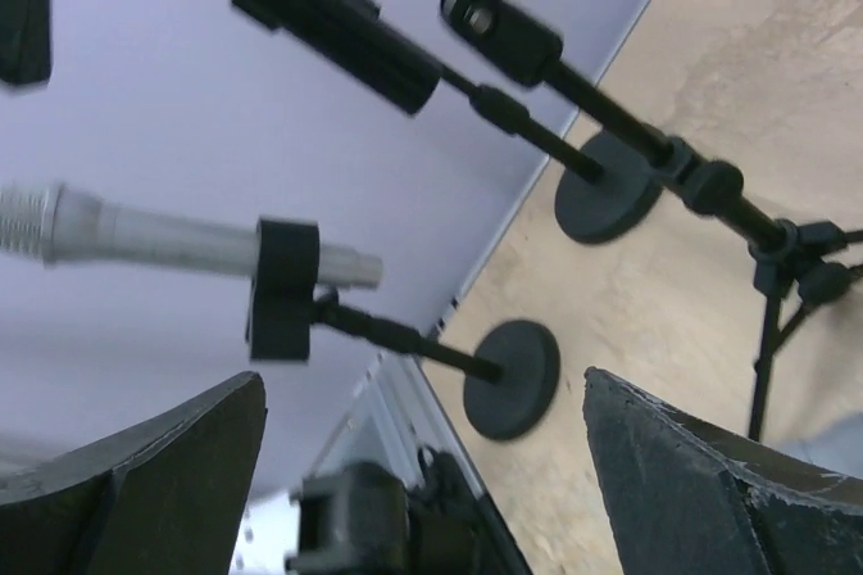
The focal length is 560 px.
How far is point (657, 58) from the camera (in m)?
0.480
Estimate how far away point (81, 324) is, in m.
0.571
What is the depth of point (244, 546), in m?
0.376
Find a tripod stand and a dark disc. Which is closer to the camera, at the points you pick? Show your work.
Tripod stand: at (790, 249), depth ≈ 25.5 cm
Dark disc: at (508, 404), depth ≈ 46.2 cm
Compare the depths: 25.5 < 46.2
Closer: tripod stand
